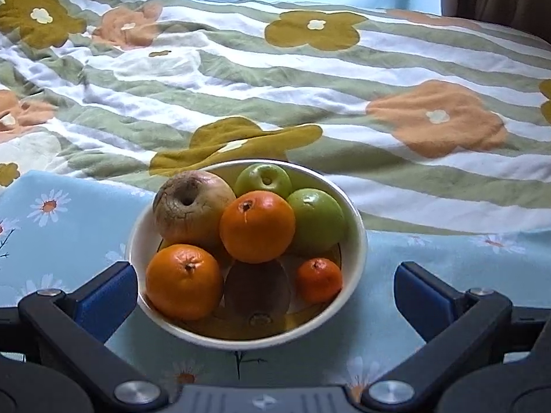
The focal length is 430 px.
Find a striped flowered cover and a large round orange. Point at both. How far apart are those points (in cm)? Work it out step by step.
Striped flowered cover: pixel (442, 123), depth ≈ 78.9 cm
Large round orange: pixel (258, 223), depth ≈ 30.6 cm
Difference in the image plane ≈ 37.5 cm
Depth difference = 78.9 − 30.6 = 48.3 cm
Distance = √(difference in the image plane² + depth difference²) = √(37.5² + 48.3²) = 61.1 cm
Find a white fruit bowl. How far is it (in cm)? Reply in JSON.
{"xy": [213, 333], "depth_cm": 30.1}
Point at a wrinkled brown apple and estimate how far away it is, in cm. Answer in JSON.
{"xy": [191, 202], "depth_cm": 35.0}
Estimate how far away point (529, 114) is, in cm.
80.1
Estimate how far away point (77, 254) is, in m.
0.388
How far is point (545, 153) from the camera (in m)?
0.687
